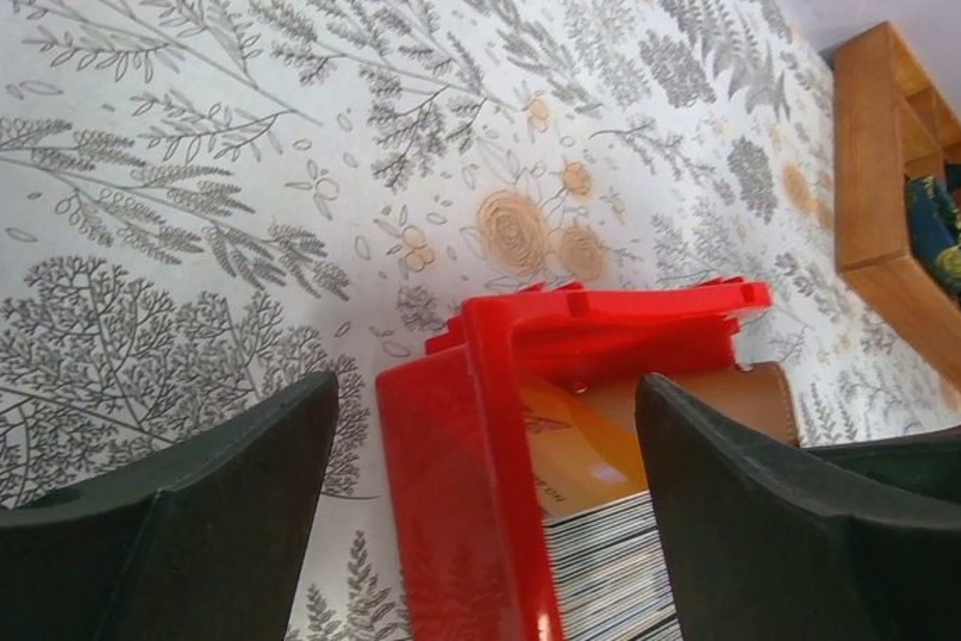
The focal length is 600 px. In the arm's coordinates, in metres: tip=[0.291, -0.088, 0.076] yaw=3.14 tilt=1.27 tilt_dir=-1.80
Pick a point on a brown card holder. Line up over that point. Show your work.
Brown card holder: pixel (743, 392)
Where the gripper would land: (487, 387)
Gap right in the picture ≈ 0.135 m
Gap up in the picture ≈ 0.016 m
Picture right, in the arm's axes = (cos(yaw), sin(yaw)) = (cos(3.14), sin(3.14)) = (-1.000, 0.002)
Picture up, in the arm's axes = (-sin(yaw), cos(yaw)) = (-0.002, -1.000)
Move = gap right · picture right + gap up · picture up = 0.135 · (-1.000, 0.002) + 0.016 · (-0.002, -1.000) = (-0.135, -0.016) m
New position = tip + move = (0.291, -0.088) + (-0.135, -0.016) = (0.156, -0.104) m
Length of the move = √((-0.135)² + (-0.016)²) = 0.136 m
Lined up to begin with (within 0.02 m)? 0.136 ≥ 0.02, so no
